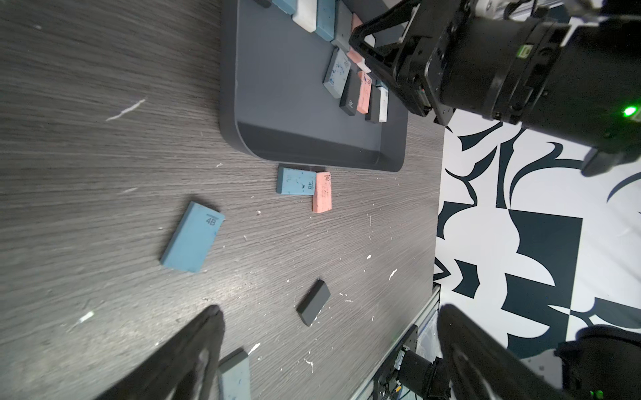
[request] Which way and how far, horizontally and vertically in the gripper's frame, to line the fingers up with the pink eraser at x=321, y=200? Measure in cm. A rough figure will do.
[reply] left by 1cm, down by 4cm
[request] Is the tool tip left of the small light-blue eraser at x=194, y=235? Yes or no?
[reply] no
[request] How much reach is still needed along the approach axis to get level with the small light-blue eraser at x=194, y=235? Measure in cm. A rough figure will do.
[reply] 7cm
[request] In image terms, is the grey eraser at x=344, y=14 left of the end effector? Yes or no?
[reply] no
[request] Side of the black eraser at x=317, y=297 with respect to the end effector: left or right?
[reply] left
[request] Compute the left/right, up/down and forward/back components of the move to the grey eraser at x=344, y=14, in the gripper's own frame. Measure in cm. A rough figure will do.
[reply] right by 2cm, up by 14cm, forward by 25cm
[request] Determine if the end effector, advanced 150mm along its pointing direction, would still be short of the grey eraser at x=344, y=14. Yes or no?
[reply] yes
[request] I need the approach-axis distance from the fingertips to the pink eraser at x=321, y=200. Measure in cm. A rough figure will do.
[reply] 17cm
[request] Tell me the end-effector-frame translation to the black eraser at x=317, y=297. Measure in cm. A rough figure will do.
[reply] left by 1cm, down by 14cm, forward by 13cm
